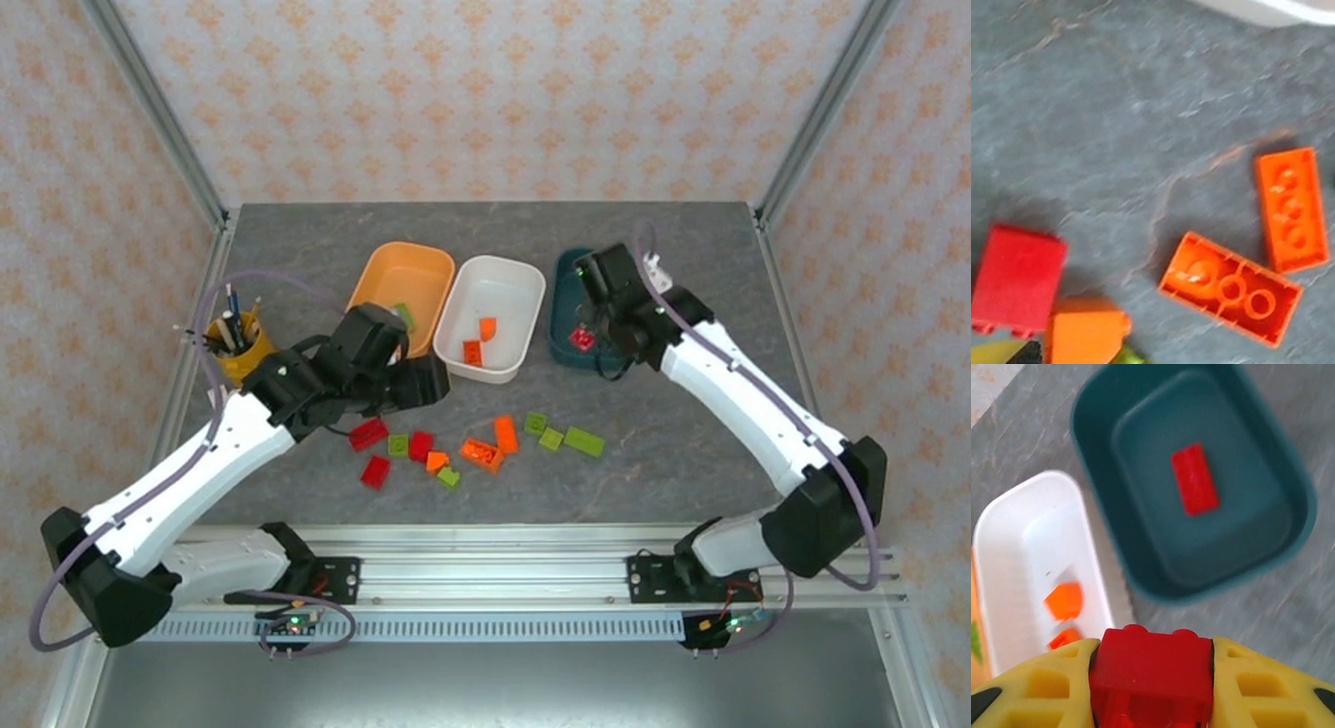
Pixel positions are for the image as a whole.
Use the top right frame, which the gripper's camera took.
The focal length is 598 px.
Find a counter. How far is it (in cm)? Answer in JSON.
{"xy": [986, 73], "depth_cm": 27.0}
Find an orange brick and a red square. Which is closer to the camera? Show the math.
Orange brick: pixel (1291, 208), depth ≈ 32.3 cm
Red square: pixel (1015, 281), depth ≈ 24.3 cm
Compare the depths: 24.3 < 32.3
Closer: red square
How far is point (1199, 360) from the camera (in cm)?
30.8
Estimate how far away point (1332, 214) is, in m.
0.34
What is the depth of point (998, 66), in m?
0.27
